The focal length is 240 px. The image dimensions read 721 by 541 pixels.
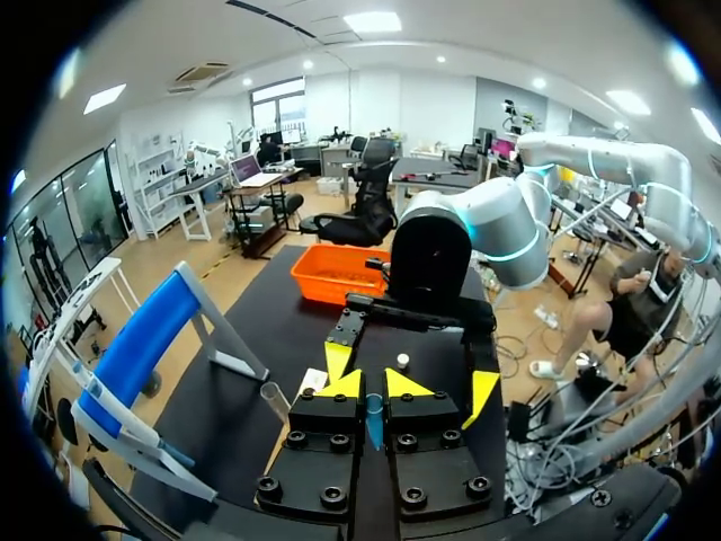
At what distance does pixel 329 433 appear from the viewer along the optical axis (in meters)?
0.074

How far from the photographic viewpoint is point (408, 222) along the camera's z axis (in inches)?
7.23

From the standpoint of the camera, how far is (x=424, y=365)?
0.467m

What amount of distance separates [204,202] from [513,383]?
537.6 centimetres

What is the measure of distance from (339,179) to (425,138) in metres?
2.225

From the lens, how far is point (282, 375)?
437 mm

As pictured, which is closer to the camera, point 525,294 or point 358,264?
point 358,264

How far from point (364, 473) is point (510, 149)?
5.581 metres

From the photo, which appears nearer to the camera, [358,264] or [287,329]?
[287,329]

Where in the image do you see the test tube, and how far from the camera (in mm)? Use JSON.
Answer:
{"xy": [275, 401], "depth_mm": 211}

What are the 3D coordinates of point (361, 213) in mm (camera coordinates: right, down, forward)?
(-73, -428, 1442)

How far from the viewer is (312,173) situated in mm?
4683

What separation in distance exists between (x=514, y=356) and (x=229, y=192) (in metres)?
2.515

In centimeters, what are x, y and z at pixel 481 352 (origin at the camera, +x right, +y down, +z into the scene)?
(8.4, 5.4, 16.6)

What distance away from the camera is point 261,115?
441.2 cm

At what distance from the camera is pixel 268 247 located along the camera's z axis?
2312 millimetres

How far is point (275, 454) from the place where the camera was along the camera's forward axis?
244 mm

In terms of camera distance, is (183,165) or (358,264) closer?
(358,264)
